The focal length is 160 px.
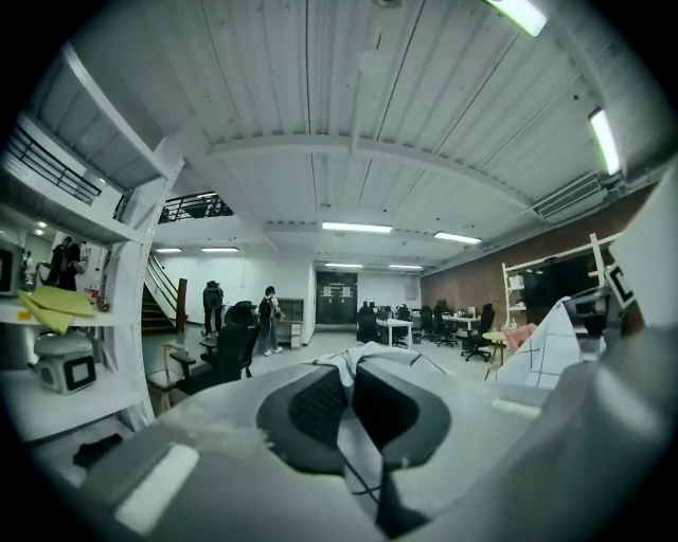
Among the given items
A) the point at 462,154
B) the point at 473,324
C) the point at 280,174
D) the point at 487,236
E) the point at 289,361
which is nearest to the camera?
the point at 462,154

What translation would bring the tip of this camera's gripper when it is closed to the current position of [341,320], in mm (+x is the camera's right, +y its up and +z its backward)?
(-87, -1358, -4893)

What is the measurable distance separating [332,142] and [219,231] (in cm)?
361.0

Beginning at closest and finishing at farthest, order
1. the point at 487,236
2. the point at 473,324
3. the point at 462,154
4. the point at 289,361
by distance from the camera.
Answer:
1. the point at 462,154
2. the point at 289,361
3. the point at 487,236
4. the point at 473,324

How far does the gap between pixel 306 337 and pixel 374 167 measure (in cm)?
400.3

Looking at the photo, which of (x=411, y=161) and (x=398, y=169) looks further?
(x=398, y=169)

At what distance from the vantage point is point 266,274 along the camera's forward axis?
13.005 feet

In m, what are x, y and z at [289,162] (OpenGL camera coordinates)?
(-0.667, 1.401, -1.665)

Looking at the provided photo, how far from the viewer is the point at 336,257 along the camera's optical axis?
15.934ft

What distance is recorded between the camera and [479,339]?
2.49m

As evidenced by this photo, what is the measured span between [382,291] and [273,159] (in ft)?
14.81

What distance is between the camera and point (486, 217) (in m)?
2.44

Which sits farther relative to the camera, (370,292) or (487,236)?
(370,292)

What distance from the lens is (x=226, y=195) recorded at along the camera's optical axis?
5.972ft

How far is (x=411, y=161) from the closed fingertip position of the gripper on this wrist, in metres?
1.95

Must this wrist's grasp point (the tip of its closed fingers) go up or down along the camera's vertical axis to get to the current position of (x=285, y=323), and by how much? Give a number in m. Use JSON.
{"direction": "down", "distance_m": 1.158}

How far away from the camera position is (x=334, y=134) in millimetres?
1319

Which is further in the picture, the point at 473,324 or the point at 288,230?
the point at 473,324

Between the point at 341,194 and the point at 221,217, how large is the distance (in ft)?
8.68

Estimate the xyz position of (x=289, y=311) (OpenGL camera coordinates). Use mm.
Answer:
(-1402, -920, -3953)

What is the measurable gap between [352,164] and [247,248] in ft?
11.86

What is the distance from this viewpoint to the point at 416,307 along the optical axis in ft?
17.14

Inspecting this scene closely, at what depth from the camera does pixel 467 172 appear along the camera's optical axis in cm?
146.1

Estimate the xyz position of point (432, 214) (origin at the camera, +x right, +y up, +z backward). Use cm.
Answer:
(165.4, 115.9, -265.7)

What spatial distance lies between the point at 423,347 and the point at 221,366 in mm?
4358

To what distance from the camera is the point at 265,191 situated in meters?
2.15

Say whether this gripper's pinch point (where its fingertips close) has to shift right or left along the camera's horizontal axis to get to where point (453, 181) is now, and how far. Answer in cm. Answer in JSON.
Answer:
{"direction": "right", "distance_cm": 153.3}
